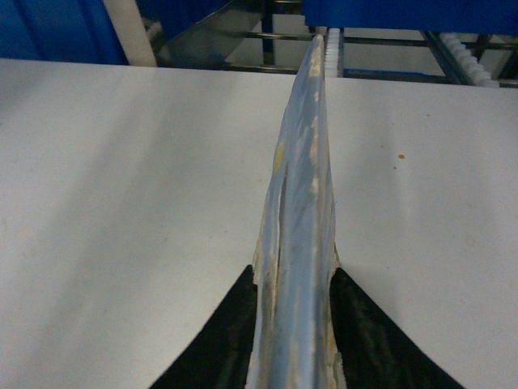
### What's the planar correction from the current tool axis to the flower gift bag located at [299, 186] (millimetres)?
right by 0, then up by 29

### Range to the flower gift bag located at [299, 186] (millimetres)?
91

